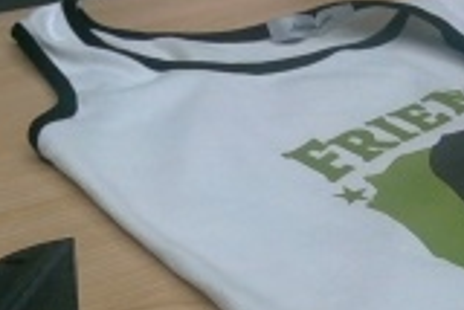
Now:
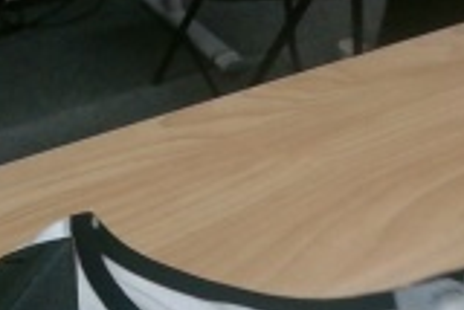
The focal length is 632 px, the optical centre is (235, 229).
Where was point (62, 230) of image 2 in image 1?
[57, 10]
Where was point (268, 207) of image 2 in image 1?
[202, 14]
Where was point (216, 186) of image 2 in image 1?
[169, 9]
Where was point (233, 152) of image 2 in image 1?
out of view
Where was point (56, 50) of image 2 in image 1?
hidden
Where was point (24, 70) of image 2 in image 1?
hidden
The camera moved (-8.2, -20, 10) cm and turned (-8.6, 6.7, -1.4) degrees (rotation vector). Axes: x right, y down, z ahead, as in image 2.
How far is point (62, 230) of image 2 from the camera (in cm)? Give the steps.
In image 1: (57, 10)
Lens distortion: small
Corrected for the turn = (57, 10) rotated by (8.6, -6.7, 1.4) degrees = (-34, -121)
Disparity in y = -121 − 230 = -351 px
Pixels from centre = -121 − 229 = -350 px
Depth = (focal length × move down − pixels from centre × move ahead) ÷ disparity = (632 × (-20) − (-350) × 10) ÷ (-351) = (-12640 − (-3500)) ÷ (-351) = -9140 ÷ (-351) = 26.0 cm
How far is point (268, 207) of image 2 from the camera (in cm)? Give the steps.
In image 1: (202, 14)
Lens distortion: small
Corrected for the turn = (202, 14) rotated by (8.6, -6.7, 1.4) degrees = (129, -104)
Disparity in y = -104 − 207 = -311 px
Pixels from centre = -104 − 229 = -333 px
Depth = (focal length × move down − pixels from centre × move ahead) ÷ disparity = (632 × (-20) − (-333) × 10) ÷ (-311) = (-12640 − (-3330)) ÷ (-311) = -9310 ÷ (-311) = 29.9 cm
